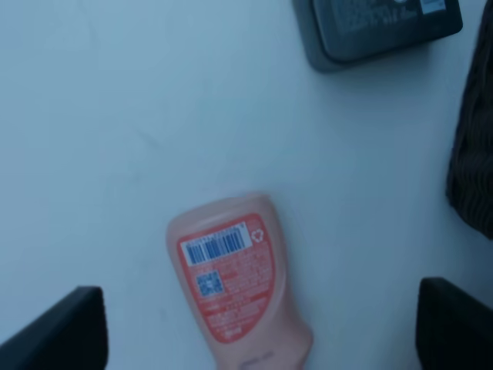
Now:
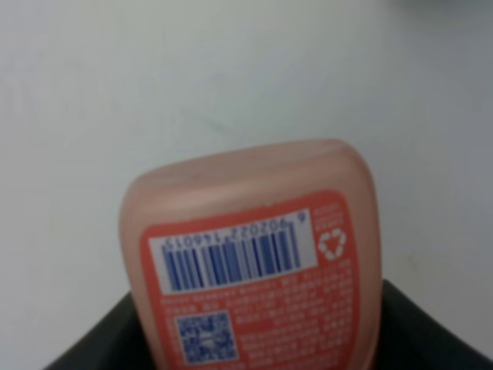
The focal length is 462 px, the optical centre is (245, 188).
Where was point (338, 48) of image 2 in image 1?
[276, 102]
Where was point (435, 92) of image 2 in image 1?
[344, 161]
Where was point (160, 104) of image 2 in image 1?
[111, 100]
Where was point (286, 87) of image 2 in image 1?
[225, 119]
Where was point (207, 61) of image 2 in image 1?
[164, 76]
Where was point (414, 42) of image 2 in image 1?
[338, 116]
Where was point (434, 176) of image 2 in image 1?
[326, 230]
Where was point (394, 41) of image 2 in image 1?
[321, 110]
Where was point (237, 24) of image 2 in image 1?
[198, 54]
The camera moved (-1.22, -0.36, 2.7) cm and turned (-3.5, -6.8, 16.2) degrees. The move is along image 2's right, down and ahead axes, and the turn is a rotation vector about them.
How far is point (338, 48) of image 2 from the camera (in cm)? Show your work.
Same point in image 1: (276, 102)
Lens distortion: small
Without the rotation = (276, 102) rotated by (3.5, 6.8, -16.2) degrees = (302, 58)
Disparity in x = 302 − 338 = -36 px
Pixels from centre = 302 − 245 = 57 px
Depth = (focal length × move right − pixels from centre × move ahead) ÷ disparity = (462 × (-1.22) − 57 × 2.7) ÷ (-36) = (-563.64 − 153.9) ÷ (-36) = -717.54 ÷ (-36) = 19.9 cm
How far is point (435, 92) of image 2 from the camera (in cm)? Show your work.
Same point in image 1: (344, 161)
Lens distortion: small
Without the rotation = (344, 161) rotated by (3.5, 6.8, -16.2) degrees = (387, 96)
Disparity in x = 387 − 435 = -48 px
Pixels from centre = 387 − 245 = 142 px
Depth = (focal length × move right − pixels from centre × move ahead) ÷ disparity = (462 × (-1.22) − 142 × 2.7) ÷ (-48) = (-563.64 − 383.4) ÷ (-48) = -947.04 ÷ (-48) = 19.7 cm
